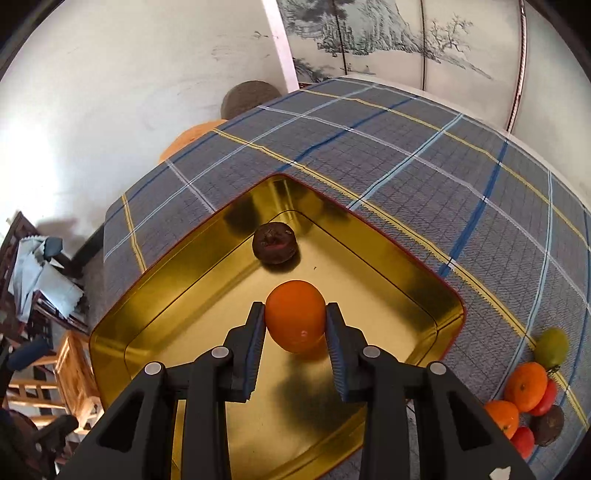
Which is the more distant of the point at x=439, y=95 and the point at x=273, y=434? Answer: the point at x=439, y=95
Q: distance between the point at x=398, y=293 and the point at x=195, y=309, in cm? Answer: 16.6 centimetres
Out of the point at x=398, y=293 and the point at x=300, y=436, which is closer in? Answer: the point at x=300, y=436
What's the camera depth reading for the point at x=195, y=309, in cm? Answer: 18.1 centimetres
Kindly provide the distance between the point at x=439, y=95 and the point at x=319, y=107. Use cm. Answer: 75.1 centimetres
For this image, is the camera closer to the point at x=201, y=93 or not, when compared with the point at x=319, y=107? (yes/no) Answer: no
